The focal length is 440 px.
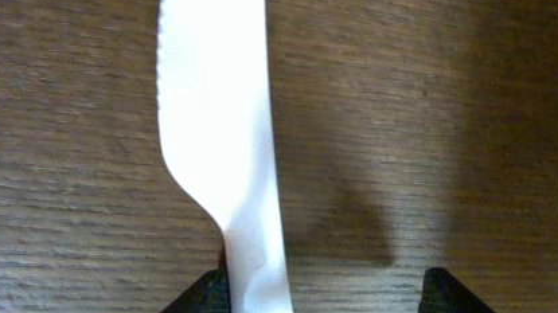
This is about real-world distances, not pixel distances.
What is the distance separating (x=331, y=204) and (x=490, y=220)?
0.041 meters

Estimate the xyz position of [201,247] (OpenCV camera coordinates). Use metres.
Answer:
(-0.017, 0.020, 0.099)

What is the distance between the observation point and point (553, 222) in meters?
0.105

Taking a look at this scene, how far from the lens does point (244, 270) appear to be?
10.0 centimetres

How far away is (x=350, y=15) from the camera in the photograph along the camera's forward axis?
0.092 metres

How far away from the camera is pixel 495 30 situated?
0.310ft

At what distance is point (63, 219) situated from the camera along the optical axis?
9.6 cm

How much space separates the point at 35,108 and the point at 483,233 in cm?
10.3

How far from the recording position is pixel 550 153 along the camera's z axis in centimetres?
10.2

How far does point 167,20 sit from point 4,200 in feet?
0.160

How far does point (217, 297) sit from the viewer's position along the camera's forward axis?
3.48 inches

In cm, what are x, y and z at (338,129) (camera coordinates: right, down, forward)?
(1.3, -0.6, 9.6)

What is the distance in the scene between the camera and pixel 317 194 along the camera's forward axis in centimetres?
9.9

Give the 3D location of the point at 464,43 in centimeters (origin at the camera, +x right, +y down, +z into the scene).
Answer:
(4.2, -2.6, 9.5)

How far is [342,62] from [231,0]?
26 millimetres

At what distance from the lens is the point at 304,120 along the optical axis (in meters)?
0.096

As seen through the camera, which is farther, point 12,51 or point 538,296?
point 538,296

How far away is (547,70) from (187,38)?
8.3 cm
